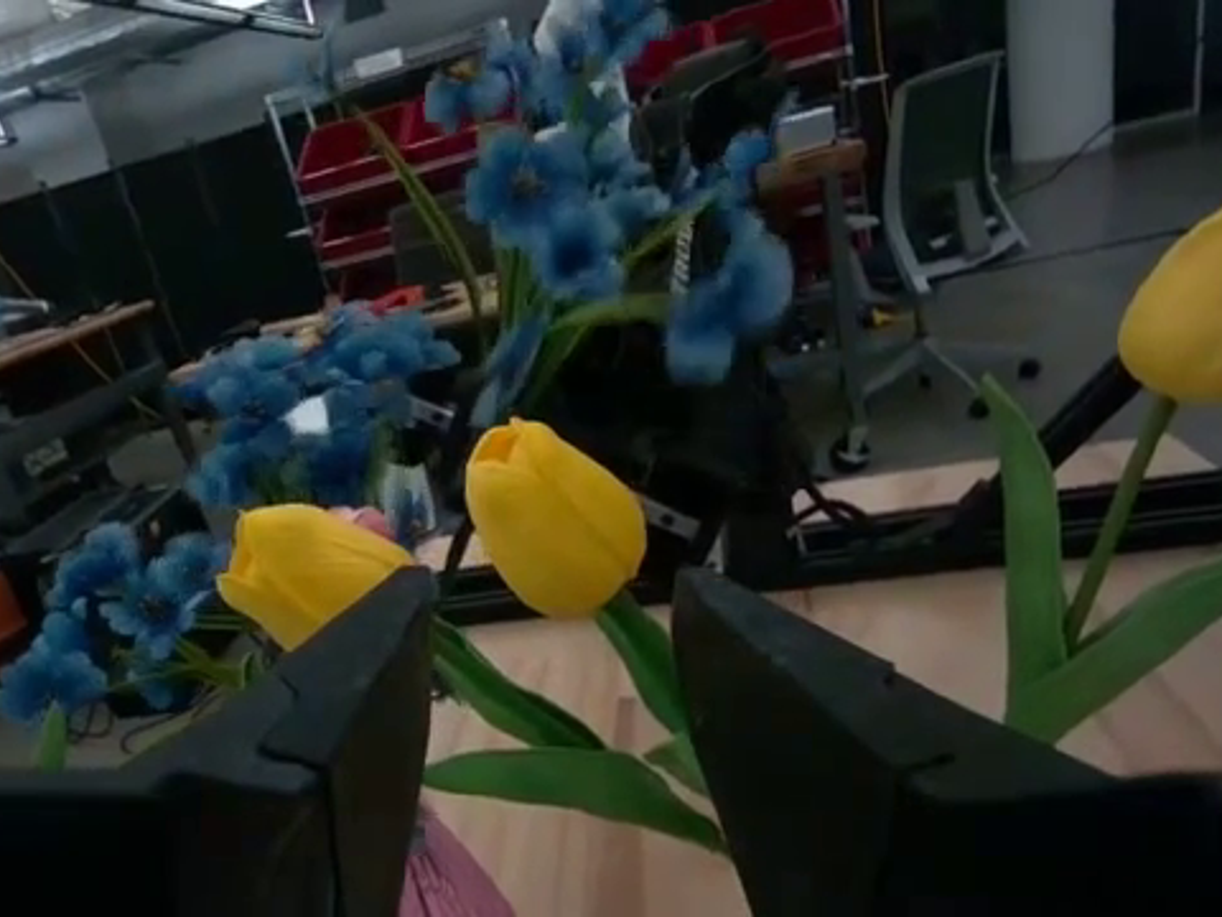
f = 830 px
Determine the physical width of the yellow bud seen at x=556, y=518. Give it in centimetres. 4.4 cm.
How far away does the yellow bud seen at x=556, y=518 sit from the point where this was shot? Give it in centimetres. 17.1 cm.
